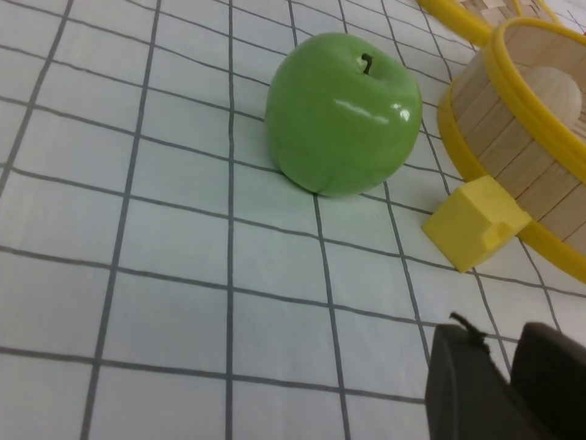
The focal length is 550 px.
If I'm looking through this camera, how far away is the surface at (44,228)? Answer: Looks like 20.6cm.
Give the 3D distance separating the surface at (98,360) and the surface at (234,374). Answer: It's about 4.8cm.
Checking: how far is the surface at (317,408) from my camera right now? Answer: Its depth is about 20.8cm.
Which object, the surface at (98,360) or the surface at (143,149), has more distance to the camera? Answer: The surface at (143,149) is deeper.
The surface at (567,63) closer than the surface at (197,335)? Answer: no
Depth reading at the surface at (234,374)? Answer: The depth is 20.2cm.
